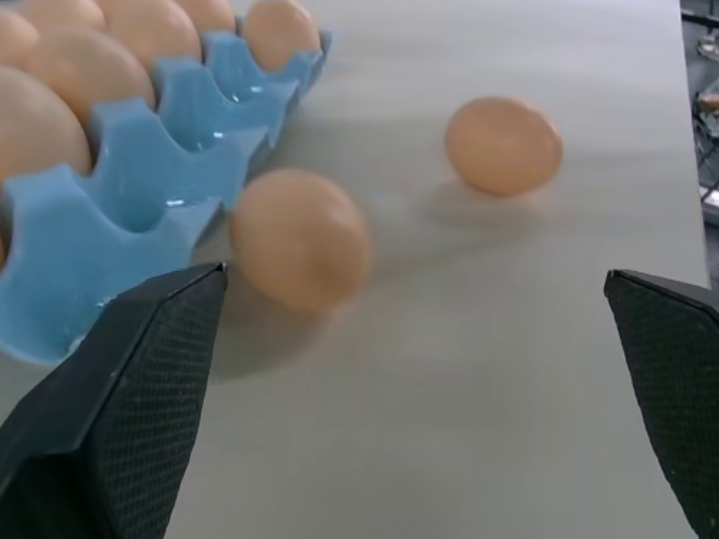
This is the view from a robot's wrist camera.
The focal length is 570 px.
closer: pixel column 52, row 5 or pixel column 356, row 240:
pixel column 356, row 240
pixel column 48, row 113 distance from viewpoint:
7 inches
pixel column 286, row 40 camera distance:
11 inches
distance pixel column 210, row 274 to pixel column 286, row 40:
9 inches
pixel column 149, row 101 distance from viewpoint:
9 inches
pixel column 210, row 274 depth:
4 inches
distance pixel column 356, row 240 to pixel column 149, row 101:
4 inches
